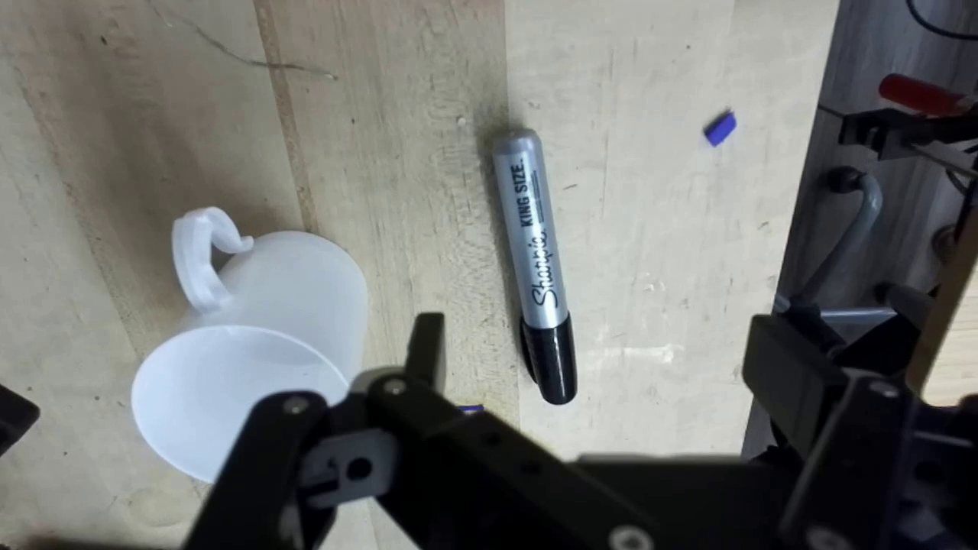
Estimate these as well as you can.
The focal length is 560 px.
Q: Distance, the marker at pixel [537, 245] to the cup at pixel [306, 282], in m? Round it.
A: approx. 0.10 m
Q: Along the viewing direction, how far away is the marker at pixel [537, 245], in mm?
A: approx. 242 mm
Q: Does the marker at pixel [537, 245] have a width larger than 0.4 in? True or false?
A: true
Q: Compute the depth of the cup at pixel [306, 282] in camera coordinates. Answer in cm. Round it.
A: approx. 21 cm
